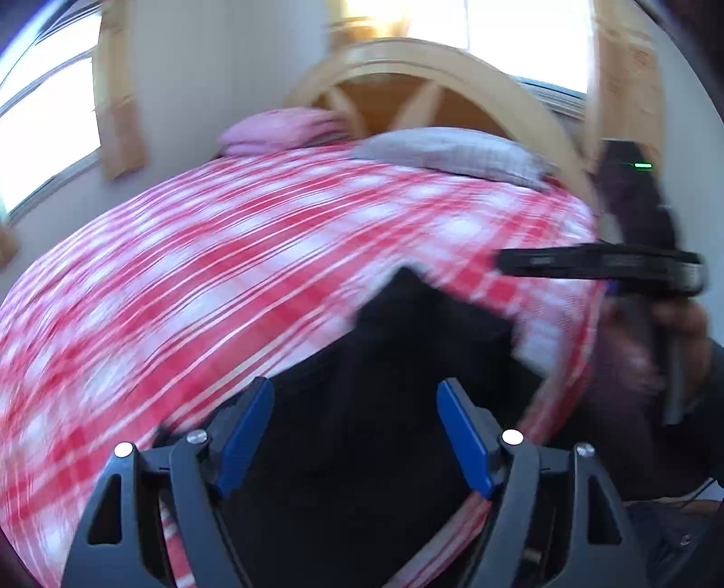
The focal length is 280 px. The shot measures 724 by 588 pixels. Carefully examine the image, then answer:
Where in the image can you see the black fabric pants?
(407,362)

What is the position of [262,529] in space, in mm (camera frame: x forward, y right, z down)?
(133, -61, 147)

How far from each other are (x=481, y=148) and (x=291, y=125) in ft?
2.669

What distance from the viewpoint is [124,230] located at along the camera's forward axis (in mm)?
591

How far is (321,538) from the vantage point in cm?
13.0

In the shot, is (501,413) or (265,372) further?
(265,372)

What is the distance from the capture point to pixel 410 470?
15.6 centimetres

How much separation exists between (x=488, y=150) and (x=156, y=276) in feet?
2.689

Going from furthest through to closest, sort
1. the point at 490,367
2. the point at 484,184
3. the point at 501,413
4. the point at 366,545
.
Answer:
1. the point at 484,184
2. the point at 490,367
3. the point at 501,413
4. the point at 366,545

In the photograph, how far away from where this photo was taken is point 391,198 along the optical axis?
52.8 cm

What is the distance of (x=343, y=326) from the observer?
0.859 ft

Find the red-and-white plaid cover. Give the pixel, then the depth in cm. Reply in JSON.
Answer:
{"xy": [180, 271], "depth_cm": 37.3}

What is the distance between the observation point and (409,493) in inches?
5.73

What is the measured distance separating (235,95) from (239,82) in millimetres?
125

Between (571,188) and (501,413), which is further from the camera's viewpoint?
(571,188)

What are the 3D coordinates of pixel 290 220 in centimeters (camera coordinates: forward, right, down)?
(47.6, -11.5, -15.9)

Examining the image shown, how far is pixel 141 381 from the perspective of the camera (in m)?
0.224

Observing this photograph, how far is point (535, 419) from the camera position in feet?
0.571

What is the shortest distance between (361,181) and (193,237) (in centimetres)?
41.2
